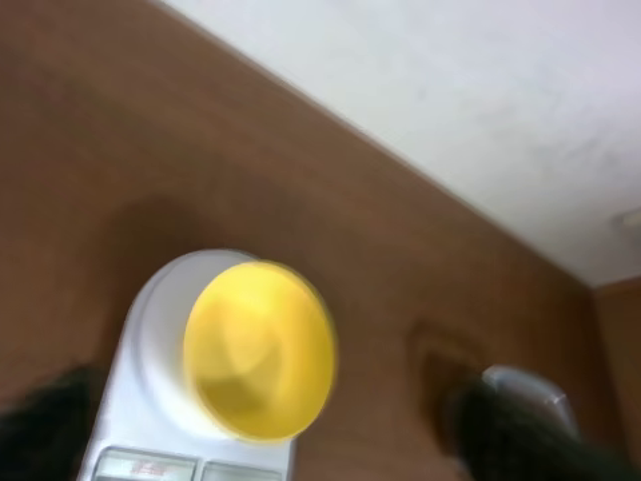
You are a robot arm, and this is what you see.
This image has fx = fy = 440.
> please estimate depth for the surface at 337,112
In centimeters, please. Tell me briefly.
The camera sees the surface at 337,112 at a depth of 56.9 centimeters.
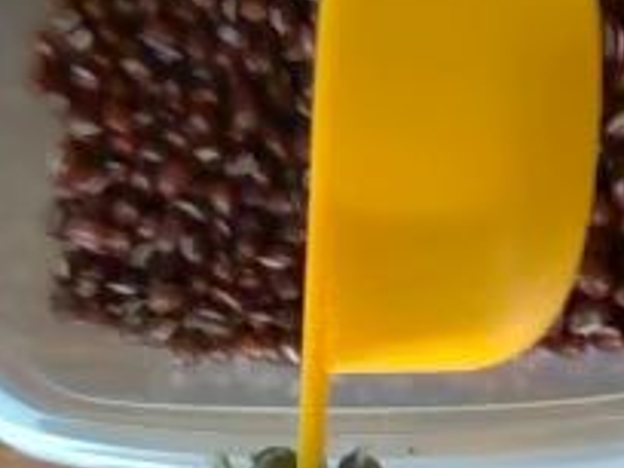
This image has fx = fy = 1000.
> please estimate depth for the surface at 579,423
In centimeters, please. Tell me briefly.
The camera sees the surface at 579,423 at a depth of 13.1 centimeters.
